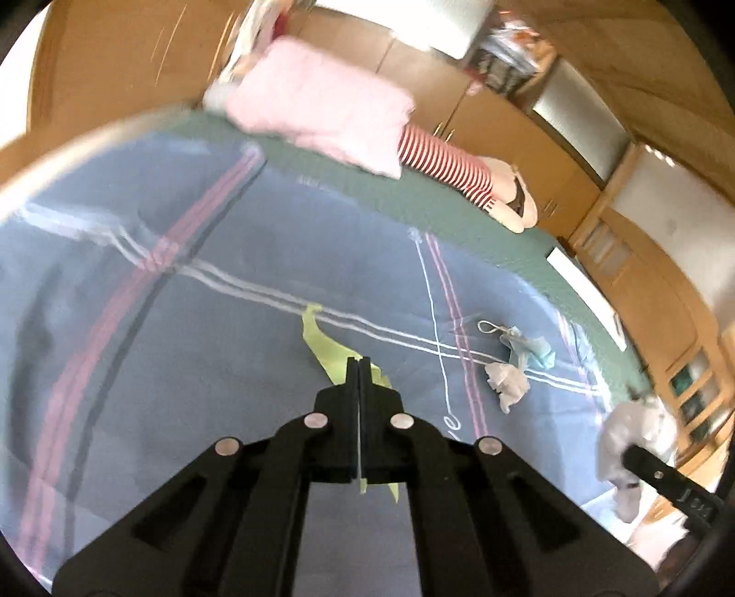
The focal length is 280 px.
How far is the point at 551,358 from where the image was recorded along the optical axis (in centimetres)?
30.3

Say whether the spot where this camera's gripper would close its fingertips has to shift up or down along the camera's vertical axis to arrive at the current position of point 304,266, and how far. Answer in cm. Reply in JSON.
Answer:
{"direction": "up", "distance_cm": 6.8}

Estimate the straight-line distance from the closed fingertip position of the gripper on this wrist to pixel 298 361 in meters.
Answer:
0.108

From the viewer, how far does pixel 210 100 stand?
581 millimetres

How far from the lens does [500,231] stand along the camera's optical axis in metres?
0.811

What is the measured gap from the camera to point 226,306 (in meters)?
0.232

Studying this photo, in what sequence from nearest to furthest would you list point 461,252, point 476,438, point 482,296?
point 476,438 < point 482,296 < point 461,252

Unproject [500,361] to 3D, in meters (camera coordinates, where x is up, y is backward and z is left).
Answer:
(-0.088, -0.335, -0.194)

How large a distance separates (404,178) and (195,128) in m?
0.573

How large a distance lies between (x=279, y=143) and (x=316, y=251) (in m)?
0.408

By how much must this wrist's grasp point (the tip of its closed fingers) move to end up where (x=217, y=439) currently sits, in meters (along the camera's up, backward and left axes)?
(-0.061, -0.024, 0.092)

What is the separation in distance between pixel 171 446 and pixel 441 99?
1.382m

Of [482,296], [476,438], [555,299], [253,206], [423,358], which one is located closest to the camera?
[476,438]

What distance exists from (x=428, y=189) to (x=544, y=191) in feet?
3.183

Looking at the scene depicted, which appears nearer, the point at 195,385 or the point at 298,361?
the point at 195,385

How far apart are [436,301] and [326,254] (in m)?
0.158

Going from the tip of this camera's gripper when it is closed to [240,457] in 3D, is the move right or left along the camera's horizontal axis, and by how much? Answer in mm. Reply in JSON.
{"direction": "left", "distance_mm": 30}

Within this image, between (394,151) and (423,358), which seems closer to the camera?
(423,358)

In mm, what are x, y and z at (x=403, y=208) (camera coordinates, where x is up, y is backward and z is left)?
(184, -570, -99)

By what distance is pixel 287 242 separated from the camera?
1.080 ft

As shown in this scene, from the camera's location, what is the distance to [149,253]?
22.4cm

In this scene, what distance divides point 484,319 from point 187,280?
0.387 metres

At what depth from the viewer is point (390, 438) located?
7.4cm

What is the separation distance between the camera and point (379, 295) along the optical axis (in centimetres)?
33.0

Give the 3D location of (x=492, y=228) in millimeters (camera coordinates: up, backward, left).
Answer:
(211, -789, -426)

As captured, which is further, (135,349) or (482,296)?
(482,296)

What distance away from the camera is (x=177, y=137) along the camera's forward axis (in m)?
0.420
